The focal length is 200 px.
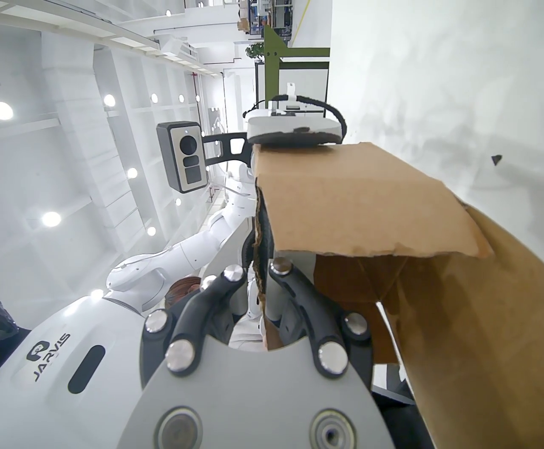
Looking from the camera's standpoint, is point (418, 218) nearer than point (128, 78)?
Yes

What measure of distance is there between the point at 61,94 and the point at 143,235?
3.076 metres

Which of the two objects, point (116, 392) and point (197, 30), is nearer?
point (116, 392)

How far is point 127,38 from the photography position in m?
3.317

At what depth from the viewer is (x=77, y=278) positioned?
3518 mm

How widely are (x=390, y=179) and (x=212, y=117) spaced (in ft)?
23.122

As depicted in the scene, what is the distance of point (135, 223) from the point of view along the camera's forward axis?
14.681ft

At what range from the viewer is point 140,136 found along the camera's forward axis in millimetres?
4313

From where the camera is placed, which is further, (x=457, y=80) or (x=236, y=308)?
(x=457, y=80)

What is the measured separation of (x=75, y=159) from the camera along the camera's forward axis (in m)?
3.467

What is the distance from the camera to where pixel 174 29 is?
365.5 centimetres

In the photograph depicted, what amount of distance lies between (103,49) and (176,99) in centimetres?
200.9

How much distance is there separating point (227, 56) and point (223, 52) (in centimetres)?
13.2

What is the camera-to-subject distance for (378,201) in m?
0.081

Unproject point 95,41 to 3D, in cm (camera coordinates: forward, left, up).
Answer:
(314.9, 311.3, 306.1)

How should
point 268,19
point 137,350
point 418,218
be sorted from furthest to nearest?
point 268,19, point 137,350, point 418,218

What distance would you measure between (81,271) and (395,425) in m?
5.060

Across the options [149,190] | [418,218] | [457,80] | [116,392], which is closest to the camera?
[418,218]

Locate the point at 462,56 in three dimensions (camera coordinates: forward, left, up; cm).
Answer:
(14.6, -15.5, 12.8)

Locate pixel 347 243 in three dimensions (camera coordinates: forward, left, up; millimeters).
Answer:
(68, -26, -10)

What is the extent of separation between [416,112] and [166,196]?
5770 millimetres

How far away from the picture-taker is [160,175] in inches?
196.39

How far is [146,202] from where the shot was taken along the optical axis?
464.6 centimetres
